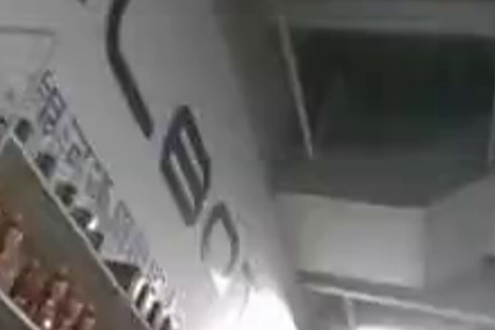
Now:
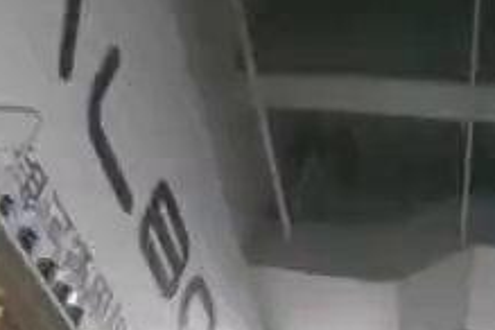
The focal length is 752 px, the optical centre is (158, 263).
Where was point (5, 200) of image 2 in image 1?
[23, 125]
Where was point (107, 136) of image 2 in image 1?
[126, 61]
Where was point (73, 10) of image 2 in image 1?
out of view
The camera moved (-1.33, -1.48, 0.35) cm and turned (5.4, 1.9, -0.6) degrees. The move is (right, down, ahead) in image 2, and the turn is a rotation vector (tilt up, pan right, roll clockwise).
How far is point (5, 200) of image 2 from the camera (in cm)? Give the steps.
In image 1: (23, 125)
Lens distortion: small
Corrected for the turn = (23, 125) rotated by (-5.4, -1.9, 0.6) degrees = (0, 195)
Shift in x = 0 - 5 = -5 px, too small to triangulate
Estimated depth ~ 175.1 cm
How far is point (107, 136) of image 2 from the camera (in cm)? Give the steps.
In image 1: (126, 61)
Lens distortion: small
Corrected for the turn = (126, 61) rotated by (-5.4, -1.9, 0.6) degrees = (104, 135)
Shift in x = 104 - 107 = -3 px, too small to triangulate
Estimated depth ~ 277.4 cm
